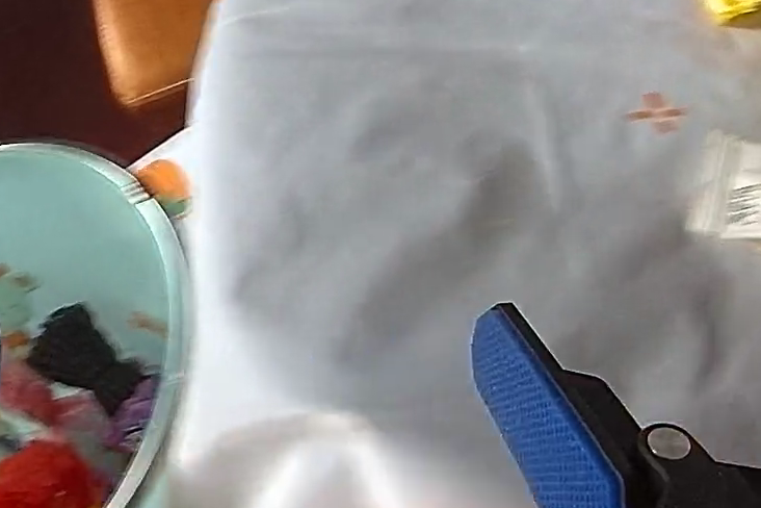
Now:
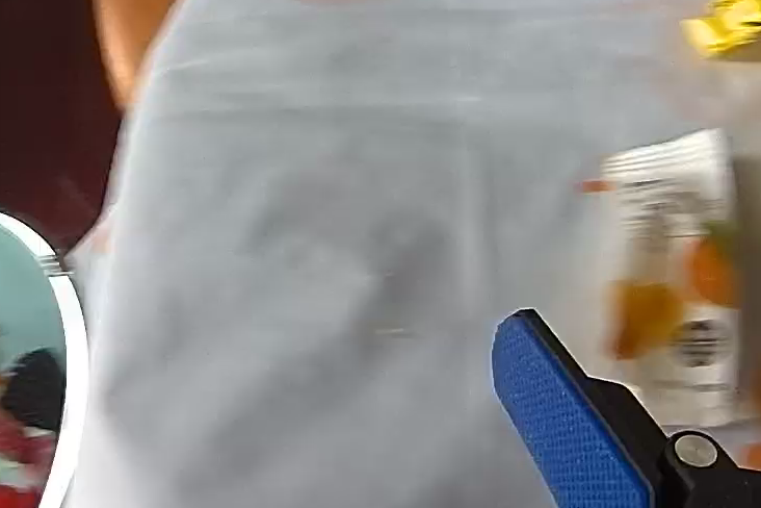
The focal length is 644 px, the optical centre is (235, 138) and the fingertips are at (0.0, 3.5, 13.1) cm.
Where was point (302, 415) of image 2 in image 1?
[435, 291]
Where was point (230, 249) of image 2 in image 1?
[339, 159]
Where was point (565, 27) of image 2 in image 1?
out of view
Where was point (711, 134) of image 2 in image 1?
[728, 82]
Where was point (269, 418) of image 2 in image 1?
[408, 294]
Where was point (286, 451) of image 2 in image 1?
[428, 318]
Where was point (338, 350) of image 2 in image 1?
[455, 238]
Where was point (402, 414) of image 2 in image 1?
[521, 287]
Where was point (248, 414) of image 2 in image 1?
[389, 290]
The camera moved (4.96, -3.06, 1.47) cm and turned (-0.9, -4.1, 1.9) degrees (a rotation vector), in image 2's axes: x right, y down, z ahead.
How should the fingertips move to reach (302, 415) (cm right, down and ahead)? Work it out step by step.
In image 1: (435, 291)
Lens distortion: large, but it has little effect on this depth
With the camera's turn undone = (435, 291) rotated by (0.9, 4.1, -1.9) degrees = (491, 276)
Shift in x = 491 − 302 = 189 px
Pixels from centre = 491 − 235 = 256 px
Depth = (focal length × move right − pixels from centre × move ahead) / shift = (644 × 4.96 − 256 × 1.47) / 189 = (3194.24 − 376.32) / 189 = 2817.92 / 189 = 14.9 cm
Right of the camera ≈ 1.7 cm
Down from the camera ≈ 6.9 cm
Offset = (right, down, depth) − fingertips = (1.7, 6.9, 14.9) − (0.0, 3.5, 13.1) = (1.7, 3.4, 1.8) cm
Would the fingertips close on that exact spot? no
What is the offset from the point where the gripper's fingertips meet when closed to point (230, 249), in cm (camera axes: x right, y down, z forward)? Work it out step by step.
In image 1: (339, 159)
Lens distortion: small
With the camera's turn undone = (339, 159) rotated by (0.9, 4.1, -1.9) degrees = (387, 145)
Shift in x = 387 − 230 = 157 px
Pixels from centre = 387 − 235 = 152 px
Depth = (focal length × move right − pixels from centre × move ahead) / shift = (644 × 4.96 − 152 × 1.47) / 157 = (3194.24 − 223.44) / 157 = 2970.8 / 157 = 18.9 cm
Right of the camera = (x − centre x) × depth / focal length = (230 − 235) × 18.9 / 644 = -0.1 cm
Down from the camera = (y − centre y) × depth / focal length = (249 − 138) × 18.9 / 644 = 3.3 cm
Offset = (right, down, depth) − fingertips = (-0.1, 3.3, 18.9) − (0.0, 3.5, 13.1) = (-0.1, -0.2, 5.8) cm
Would the fingertips close on that exact spot? no
